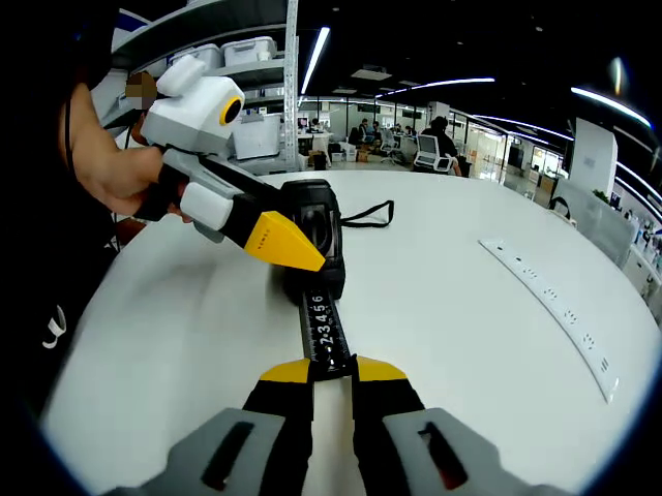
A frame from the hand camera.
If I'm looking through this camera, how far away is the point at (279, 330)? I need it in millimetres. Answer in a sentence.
I'd say 148mm.

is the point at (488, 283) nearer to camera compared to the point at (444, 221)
Yep

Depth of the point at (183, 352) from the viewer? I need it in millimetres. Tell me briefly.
Depth: 119mm.

